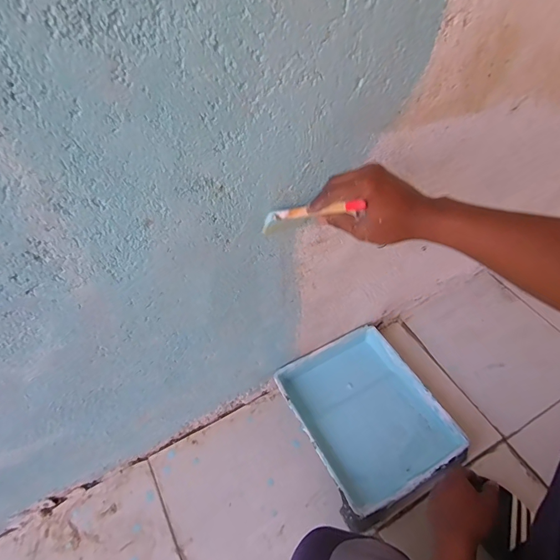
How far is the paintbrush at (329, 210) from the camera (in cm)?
50.3
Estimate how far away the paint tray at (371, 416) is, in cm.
85.7
